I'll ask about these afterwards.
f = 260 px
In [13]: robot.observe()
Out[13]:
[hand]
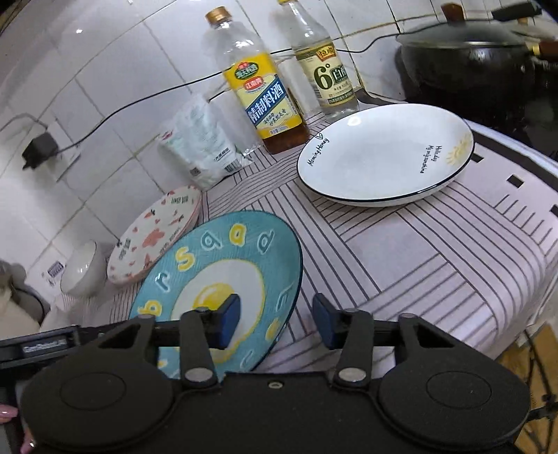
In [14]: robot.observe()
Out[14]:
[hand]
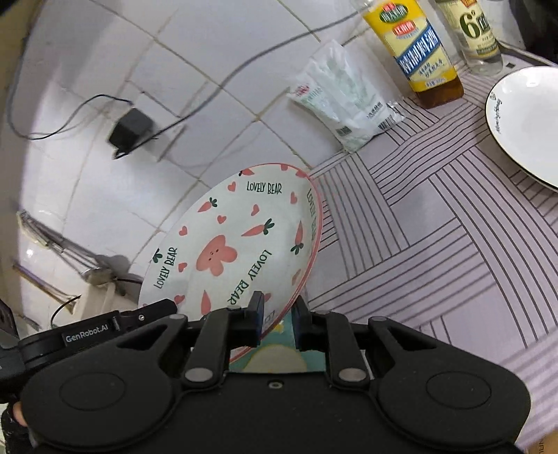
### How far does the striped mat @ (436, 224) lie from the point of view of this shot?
21.4 centimetres

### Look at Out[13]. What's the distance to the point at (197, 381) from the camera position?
5.4 centimetres

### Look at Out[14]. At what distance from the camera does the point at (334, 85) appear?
28.9 centimetres

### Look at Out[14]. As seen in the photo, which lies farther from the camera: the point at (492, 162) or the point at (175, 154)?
the point at (175, 154)

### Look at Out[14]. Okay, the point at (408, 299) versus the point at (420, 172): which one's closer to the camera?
the point at (408, 299)

